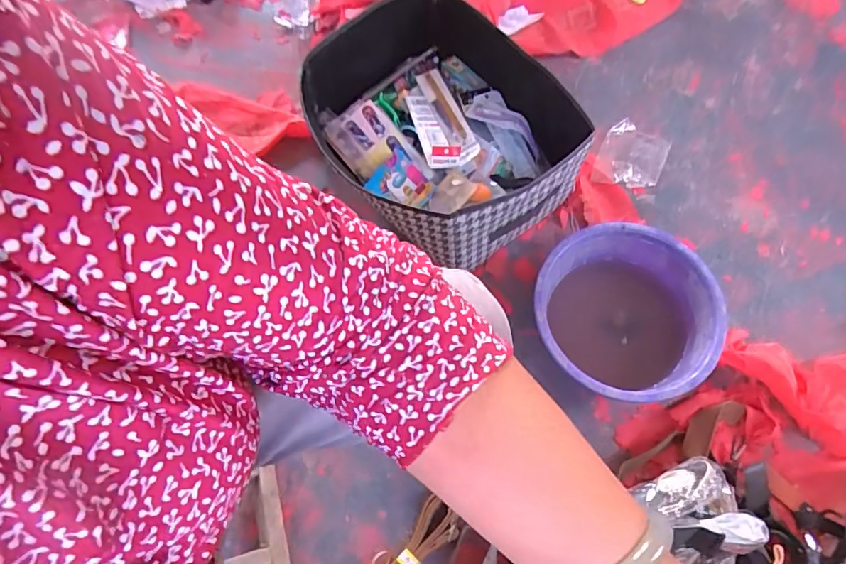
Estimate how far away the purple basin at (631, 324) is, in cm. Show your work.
Endpoints: (533, 311), (726, 311)
Real size ≈ 31.9 cm
Size in pixels = 726 - 533 = 193 px
Focal length ≈ 500 px
Depth = focal length * real size / size in pixels = 500 * 31.9 / 193 = 82.6 cm
